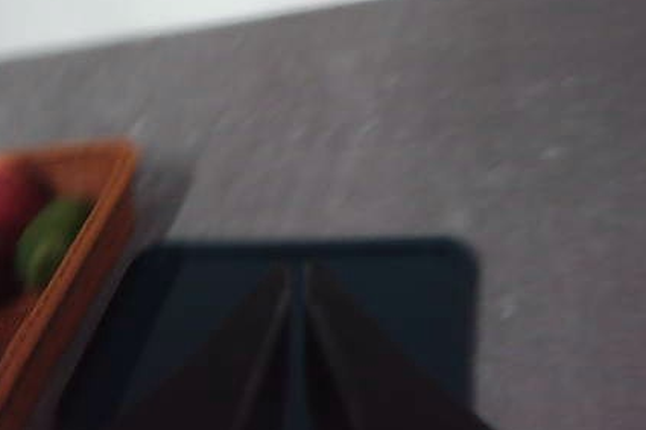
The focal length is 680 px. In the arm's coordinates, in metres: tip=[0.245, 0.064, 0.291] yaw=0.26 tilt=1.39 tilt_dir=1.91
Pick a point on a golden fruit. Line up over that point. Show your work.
Golden fruit: pixel (57, 240)
Going straight down, the gripper lands: below the image
Error right in the image ≈ -0.264 m
Error up in the image ≈ 0.300 m
Image right, in the arm's axes = (cos(yaw), sin(yaw)) = (cos(0.26), sin(0.26)) = (0.966, 0.257)
Image up, in the arm's axes = (-sin(yaw), cos(yaw)) = (-0.257, 0.966)
Move = error right * image right + error up * image up = -0.264 * (0.966, 0.257) + 0.300 * (-0.257, 0.966) = (-0.332, 0.222) m
Target = tip + move = (0.245, 0.064) + (-0.332, 0.222) = (-0.087, 0.286) m
Length of the move = sqrt((-0.332)^2 + 0.222^2) = 0.399 m
Lined up before the move (within 0.02 m)? 0.399 >= 0.02, so no
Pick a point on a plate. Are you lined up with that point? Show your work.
Plate: pixel (405, 290)
Going straight down, the gripper lands: below the image
Error right in the image ≈ -0.021 m
Error up in the image ≈ 0.228 m
Image right, in the arm's axes = (cos(yaw), sin(yaw)) = (cos(0.26), sin(0.26)) = (0.966, 0.257)
Image up, in the arm's axes = (-sin(yaw), cos(yaw)) = (-0.257, 0.966)
Move = error right * image right + error up * image up = -0.021 * (0.966, 0.257) + 0.228 * (-0.257, 0.966) = (-0.079, 0.215) m
Target = tip + move = (0.245, 0.064) + (-0.079, 0.215) = (0.166, 0.279) m
Length of the move = sqrt((-0.079)^2 + 0.215^2) = 0.229 m
Lined up (within 0.02 m)? 0.229 >= 0.02, so no
